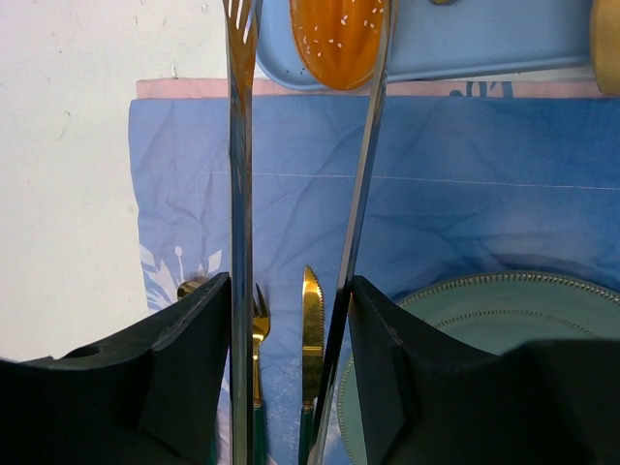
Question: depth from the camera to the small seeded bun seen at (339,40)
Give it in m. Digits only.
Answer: 0.185

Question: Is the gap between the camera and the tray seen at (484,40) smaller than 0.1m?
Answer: no

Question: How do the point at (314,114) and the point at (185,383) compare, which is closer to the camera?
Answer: point at (185,383)

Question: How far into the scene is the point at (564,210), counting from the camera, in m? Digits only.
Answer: 0.215

